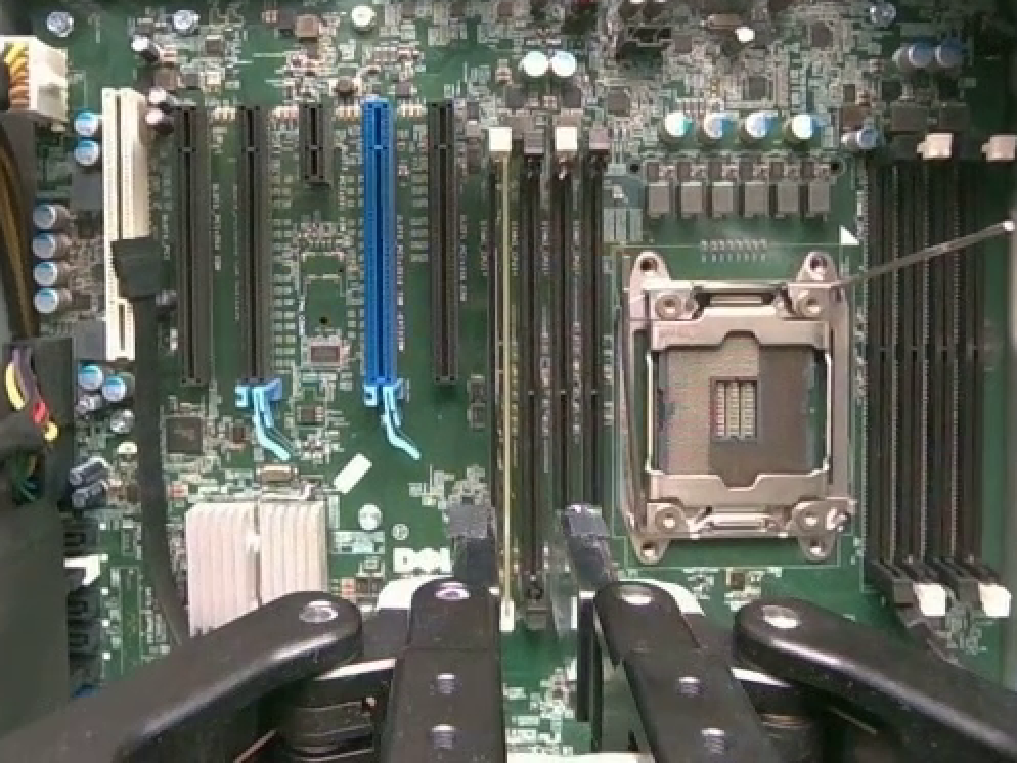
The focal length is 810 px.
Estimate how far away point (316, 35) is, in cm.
26.5
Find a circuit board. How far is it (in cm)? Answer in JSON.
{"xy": [733, 209], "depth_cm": 26.5}
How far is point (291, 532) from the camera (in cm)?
26.1
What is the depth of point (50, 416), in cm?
23.5
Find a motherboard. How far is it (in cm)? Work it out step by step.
Pixel: (514, 348)
Edge pixels: (78, 385), (1002, 314)
Apparent size = √((1002 − 78)² + (385 − 314)²) = 927 px
Physical size ≈ 30.8 cm
Depth = focal length × physical size ÷ apparent size = 810 × 30.8 ÷ 927 = 26.9 cm
